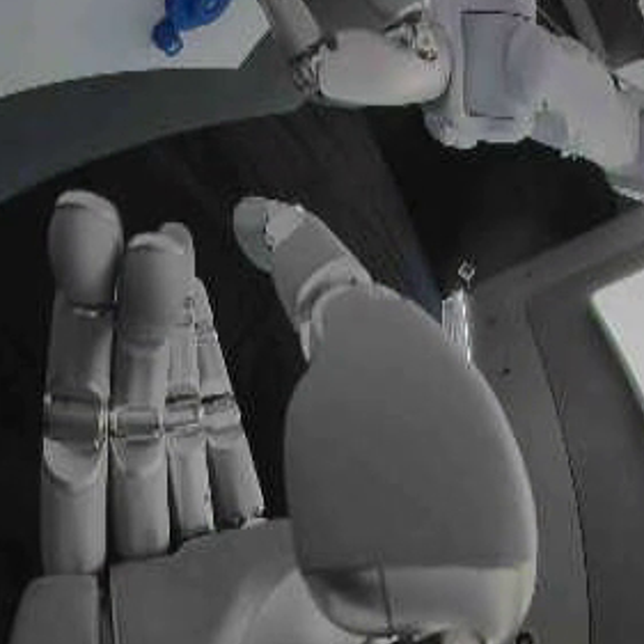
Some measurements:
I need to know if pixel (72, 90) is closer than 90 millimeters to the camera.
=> no
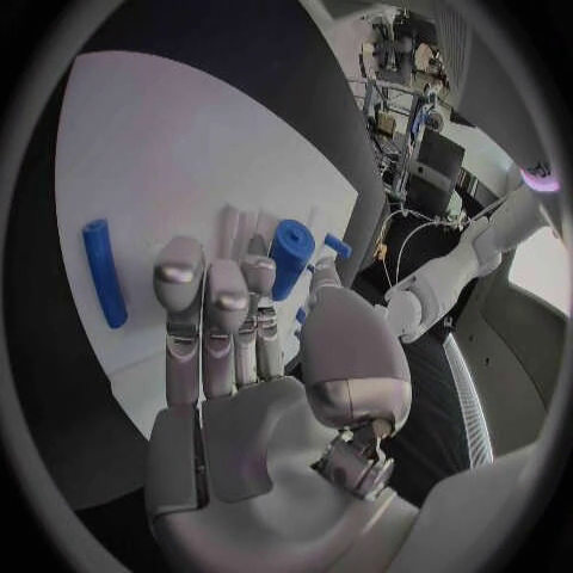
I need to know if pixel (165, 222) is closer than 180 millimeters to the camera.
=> yes
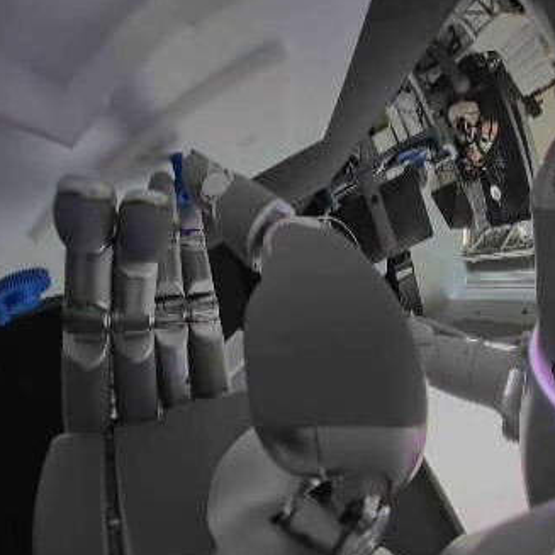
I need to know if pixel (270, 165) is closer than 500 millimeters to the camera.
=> yes
